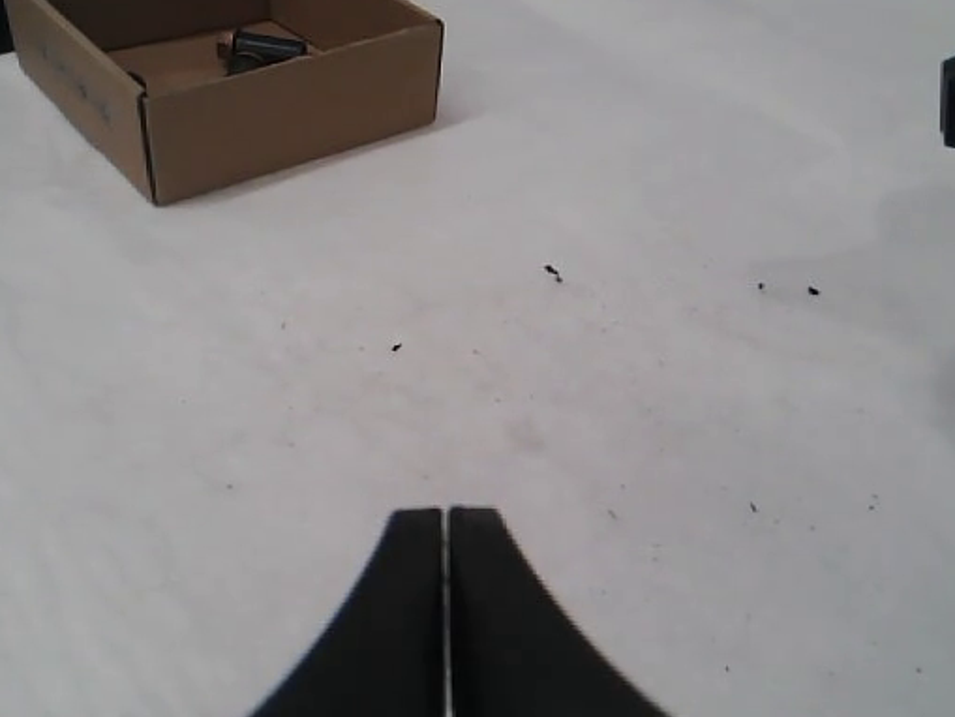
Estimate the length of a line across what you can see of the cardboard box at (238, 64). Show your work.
Actual size ≈ 18.6 cm
Endpoints: (45, 92), (442, 35)
Size in pixels = √((442 - 45)² + (92 - 35)²) = 401 px
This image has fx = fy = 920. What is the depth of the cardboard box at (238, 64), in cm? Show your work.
Depth = focal length × actual size / size in pixels = 920 × 18.6 / 401 = 42.7 cm
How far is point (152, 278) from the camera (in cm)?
34.3
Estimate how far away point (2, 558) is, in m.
0.245
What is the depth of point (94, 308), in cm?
32.7
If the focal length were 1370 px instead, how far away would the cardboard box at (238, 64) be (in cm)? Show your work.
Depth = focal length × actual size / size in pixels = 1370 × 18.6 / 401 = 63.5 cm
